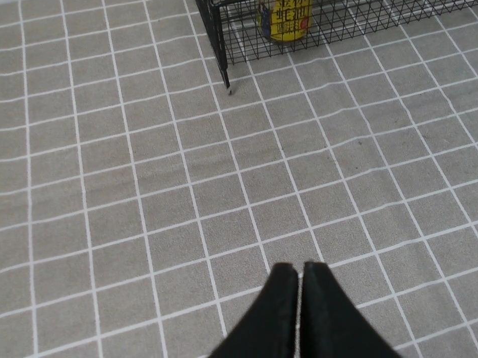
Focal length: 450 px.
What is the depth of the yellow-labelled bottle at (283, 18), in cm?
45.0
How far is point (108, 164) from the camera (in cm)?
44.9
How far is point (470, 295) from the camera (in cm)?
38.8
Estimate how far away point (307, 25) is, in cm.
45.6
